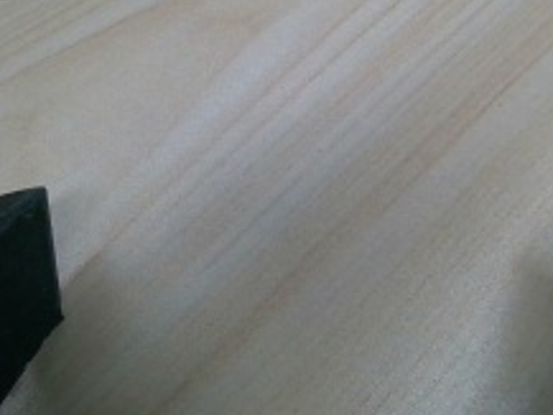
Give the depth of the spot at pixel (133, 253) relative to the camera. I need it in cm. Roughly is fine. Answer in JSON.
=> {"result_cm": 11}
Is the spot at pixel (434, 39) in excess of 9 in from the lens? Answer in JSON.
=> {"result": false}
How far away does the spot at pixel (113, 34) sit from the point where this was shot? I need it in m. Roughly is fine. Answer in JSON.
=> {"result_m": 0.13}
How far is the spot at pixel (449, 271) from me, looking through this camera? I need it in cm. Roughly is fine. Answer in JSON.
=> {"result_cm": 11}
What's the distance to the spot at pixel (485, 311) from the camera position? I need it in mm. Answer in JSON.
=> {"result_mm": 104}
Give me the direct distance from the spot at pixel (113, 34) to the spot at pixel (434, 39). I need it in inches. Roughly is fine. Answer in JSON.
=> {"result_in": 3}
